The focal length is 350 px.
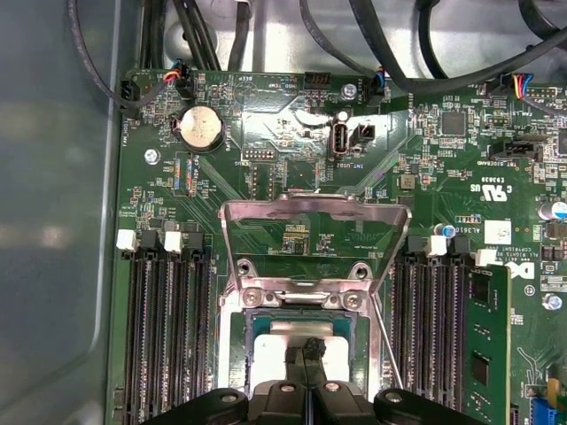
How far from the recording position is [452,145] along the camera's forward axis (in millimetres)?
173

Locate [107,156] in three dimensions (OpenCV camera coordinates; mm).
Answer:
(-83, -29, 165)

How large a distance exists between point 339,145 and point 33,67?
119 mm

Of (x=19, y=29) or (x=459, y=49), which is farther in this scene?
(x=459, y=49)

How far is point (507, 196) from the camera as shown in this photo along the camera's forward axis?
0.172 metres

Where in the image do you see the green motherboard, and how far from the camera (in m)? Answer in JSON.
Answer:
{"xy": [292, 240], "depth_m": 0.171}

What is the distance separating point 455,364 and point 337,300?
2.50 inches

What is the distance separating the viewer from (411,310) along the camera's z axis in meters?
0.167

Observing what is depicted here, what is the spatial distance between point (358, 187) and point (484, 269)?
2.62 inches

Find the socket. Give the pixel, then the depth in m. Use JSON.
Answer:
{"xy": [251, 328], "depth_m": 0.164}

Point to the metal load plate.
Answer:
(314, 208)

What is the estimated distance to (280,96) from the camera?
0.174m

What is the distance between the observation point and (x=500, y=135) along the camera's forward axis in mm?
174

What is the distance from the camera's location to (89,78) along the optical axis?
148mm

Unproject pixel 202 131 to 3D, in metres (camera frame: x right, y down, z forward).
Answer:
(-0.038, -0.041, 0.166)

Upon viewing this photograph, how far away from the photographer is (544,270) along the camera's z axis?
171 mm

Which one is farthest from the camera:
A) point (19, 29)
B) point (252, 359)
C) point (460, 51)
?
point (460, 51)

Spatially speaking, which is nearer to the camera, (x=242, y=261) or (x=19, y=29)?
(x=19, y=29)

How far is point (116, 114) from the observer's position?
6.67 inches
